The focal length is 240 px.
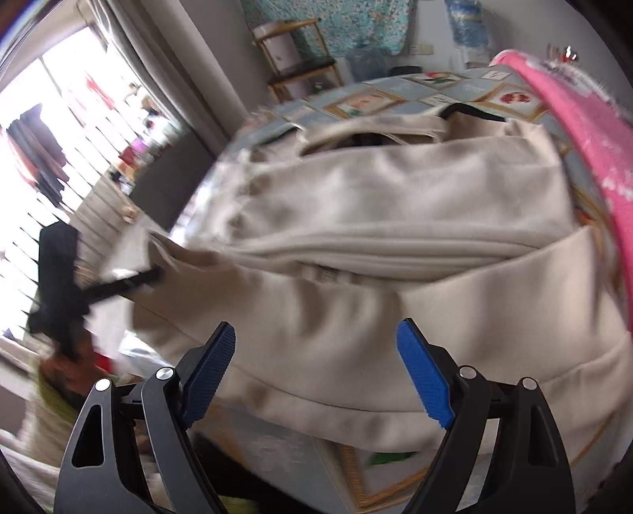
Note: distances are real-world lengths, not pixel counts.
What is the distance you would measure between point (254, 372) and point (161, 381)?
11.0 centimetres

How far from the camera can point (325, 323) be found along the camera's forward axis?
169mm

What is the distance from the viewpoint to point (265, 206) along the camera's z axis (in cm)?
27.3

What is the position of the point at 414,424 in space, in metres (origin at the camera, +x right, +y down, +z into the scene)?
(0.062, 0.099, 0.115)

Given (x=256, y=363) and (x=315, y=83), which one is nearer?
(x=256, y=363)

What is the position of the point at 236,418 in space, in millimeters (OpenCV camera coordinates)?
(-65, 132, 168)

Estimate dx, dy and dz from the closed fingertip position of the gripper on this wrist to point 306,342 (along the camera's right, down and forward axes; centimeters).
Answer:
(-0.6, 2.0, 3.7)

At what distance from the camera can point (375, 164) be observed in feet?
0.81

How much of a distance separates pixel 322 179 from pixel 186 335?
224mm

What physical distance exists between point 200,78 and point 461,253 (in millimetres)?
1883

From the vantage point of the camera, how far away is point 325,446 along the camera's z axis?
0.13 m

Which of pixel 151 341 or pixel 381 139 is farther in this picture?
pixel 381 139

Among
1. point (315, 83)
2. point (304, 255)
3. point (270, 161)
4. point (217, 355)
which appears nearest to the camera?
point (217, 355)

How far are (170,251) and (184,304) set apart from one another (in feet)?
0.19

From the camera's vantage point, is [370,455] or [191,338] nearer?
[370,455]

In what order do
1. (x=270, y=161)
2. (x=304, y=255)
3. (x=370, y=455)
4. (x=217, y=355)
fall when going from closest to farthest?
(x=217, y=355) < (x=370, y=455) < (x=304, y=255) < (x=270, y=161)

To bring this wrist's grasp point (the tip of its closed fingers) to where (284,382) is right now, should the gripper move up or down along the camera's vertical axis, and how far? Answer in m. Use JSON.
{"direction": "down", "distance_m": 0.047}

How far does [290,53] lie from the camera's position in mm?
1276

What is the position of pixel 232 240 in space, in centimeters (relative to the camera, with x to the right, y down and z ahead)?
(-8.6, -2.3, 25.0)

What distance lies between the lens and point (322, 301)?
0.18 metres

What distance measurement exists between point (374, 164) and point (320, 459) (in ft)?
0.92

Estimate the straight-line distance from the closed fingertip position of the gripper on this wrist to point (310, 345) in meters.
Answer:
0.04

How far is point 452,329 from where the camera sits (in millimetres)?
130

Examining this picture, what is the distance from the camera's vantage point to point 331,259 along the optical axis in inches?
7.48

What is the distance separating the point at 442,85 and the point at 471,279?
462 millimetres

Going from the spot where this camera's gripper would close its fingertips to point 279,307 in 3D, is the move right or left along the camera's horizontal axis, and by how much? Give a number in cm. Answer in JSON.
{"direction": "left", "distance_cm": 2.9}

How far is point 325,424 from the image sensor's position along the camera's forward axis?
0.13 m
